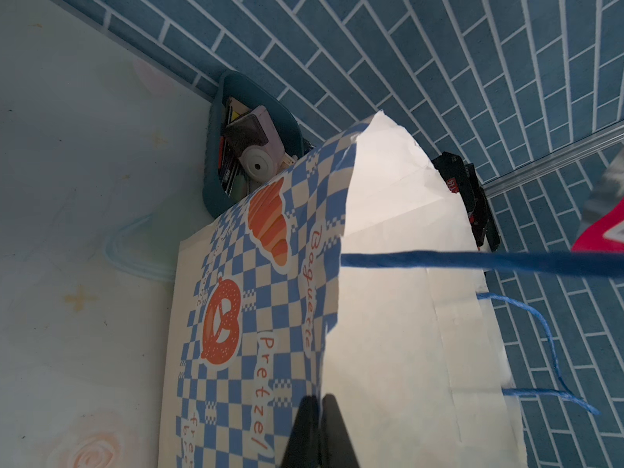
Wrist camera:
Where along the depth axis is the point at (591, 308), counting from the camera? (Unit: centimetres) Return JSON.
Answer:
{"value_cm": 59.0}
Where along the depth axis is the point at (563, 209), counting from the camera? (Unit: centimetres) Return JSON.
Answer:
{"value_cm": 67.4}
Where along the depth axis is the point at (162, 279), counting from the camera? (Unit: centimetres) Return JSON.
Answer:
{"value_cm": 31.1}
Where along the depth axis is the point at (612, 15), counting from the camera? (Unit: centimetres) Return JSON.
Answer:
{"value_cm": 42.5}
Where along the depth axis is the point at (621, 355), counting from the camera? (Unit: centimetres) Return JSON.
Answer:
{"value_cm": 53.9}
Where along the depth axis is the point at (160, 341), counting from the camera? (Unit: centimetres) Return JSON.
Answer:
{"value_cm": 28.7}
